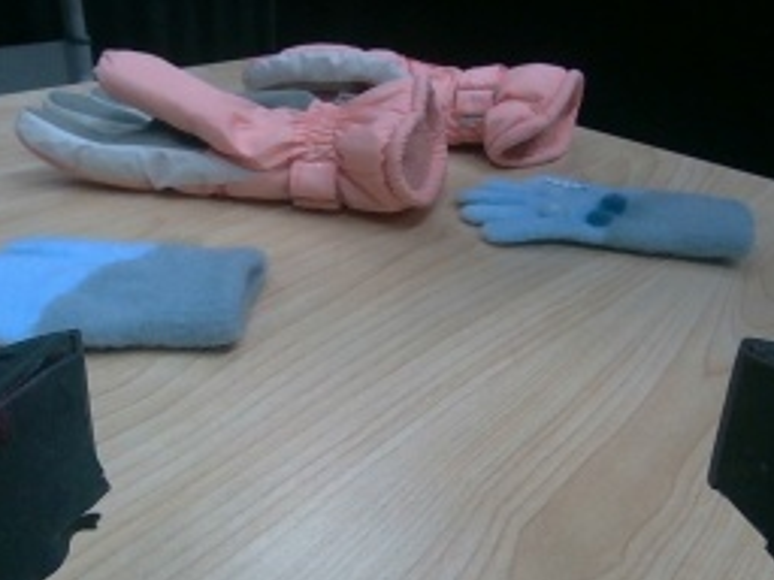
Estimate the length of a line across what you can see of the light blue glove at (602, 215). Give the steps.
Physical span ≈ 13.3 cm
Edge pixels: (460, 205), (752, 227)
Span in pixels = √((752 − 460)² + (227 − 205)²) = 293 px
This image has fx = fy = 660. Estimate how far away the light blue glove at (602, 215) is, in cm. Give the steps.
Depth = focal length × physical span ÷ span in pixels = 660 × 13.3 ÷ 293 = 30.0 cm
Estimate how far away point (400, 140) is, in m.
0.280
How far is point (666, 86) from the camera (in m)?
0.530
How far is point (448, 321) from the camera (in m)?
0.246
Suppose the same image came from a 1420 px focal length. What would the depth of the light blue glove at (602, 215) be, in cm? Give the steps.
Depth = focal length × physical span ÷ span in pixels = 1420 × 13.3 ÷ 293 = 64.5 cm
